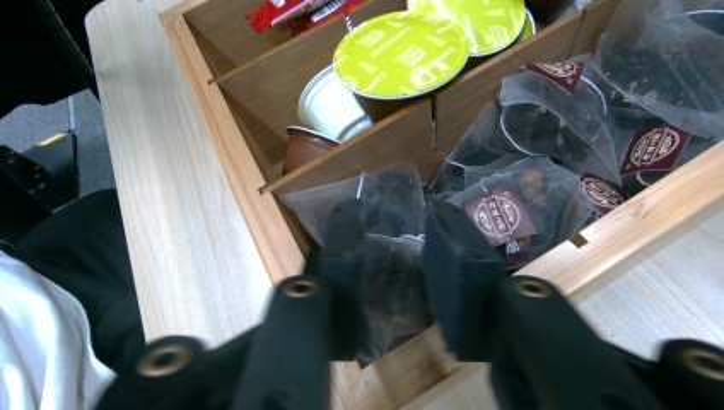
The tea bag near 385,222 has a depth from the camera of 12.1 cm.
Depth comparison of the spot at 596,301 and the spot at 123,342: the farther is the spot at 123,342.
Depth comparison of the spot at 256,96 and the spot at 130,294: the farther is the spot at 130,294.
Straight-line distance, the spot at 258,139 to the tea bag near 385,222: 10.4 cm.
